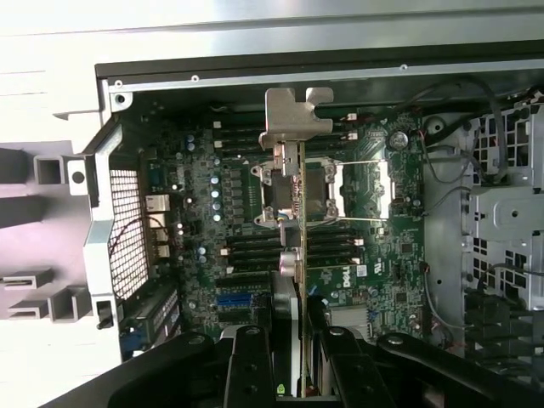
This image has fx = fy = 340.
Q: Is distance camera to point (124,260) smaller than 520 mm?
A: yes
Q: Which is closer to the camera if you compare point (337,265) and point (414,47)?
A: point (414,47)
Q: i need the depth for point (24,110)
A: 377 mm
